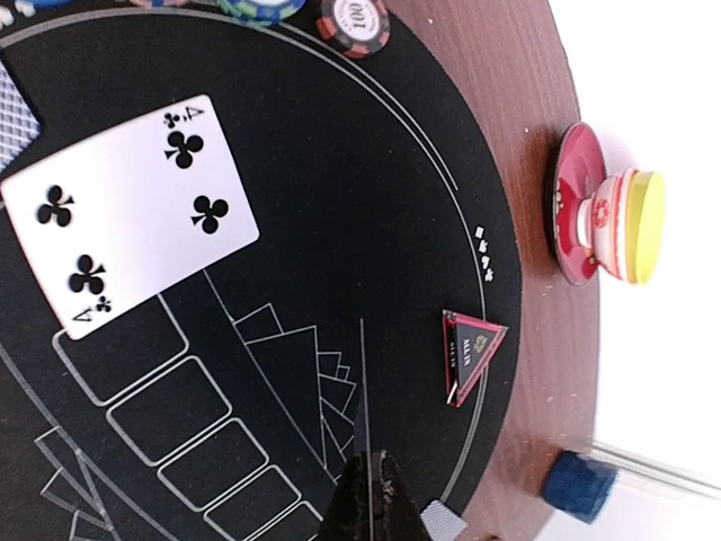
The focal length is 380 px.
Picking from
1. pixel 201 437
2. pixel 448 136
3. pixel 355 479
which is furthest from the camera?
pixel 448 136

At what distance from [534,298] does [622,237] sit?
0.312 ft

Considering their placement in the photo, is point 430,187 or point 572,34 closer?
point 430,187

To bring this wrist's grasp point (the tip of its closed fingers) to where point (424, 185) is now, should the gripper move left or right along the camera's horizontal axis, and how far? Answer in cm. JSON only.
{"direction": "right", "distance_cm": 3.0}

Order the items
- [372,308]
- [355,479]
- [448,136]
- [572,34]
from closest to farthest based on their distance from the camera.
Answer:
[355,479] → [372,308] → [448,136] → [572,34]

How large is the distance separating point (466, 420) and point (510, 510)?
8.81 inches

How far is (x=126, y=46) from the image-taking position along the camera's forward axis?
0.105 m

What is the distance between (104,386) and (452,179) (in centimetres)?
20.5

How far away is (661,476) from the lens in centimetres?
48.4

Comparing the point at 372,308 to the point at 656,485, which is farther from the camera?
the point at 656,485

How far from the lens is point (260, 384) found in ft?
0.520

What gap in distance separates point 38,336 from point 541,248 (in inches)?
13.35

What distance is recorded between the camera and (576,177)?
32.6cm

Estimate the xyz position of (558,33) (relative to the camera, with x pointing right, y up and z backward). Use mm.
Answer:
(199, 243, -311)

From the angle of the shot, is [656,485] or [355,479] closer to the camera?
[355,479]

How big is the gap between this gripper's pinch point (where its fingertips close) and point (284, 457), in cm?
9.6

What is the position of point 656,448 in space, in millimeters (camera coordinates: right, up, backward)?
(512, -318, -487)

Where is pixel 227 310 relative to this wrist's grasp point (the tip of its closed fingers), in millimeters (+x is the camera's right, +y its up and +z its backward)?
(-57, 37, -54)

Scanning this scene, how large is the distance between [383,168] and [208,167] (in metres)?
0.087

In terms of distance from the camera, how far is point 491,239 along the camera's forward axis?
25.1 cm

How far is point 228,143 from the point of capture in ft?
0.451

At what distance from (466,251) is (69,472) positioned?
0.794 ft

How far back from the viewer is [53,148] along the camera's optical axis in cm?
9.6

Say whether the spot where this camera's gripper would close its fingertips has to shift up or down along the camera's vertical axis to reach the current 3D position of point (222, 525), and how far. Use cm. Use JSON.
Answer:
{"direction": "down", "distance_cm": 7.3}

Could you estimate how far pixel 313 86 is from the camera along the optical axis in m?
0.156

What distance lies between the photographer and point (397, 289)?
0.662 feet

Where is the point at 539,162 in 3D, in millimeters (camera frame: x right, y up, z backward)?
(145, 88, -291)
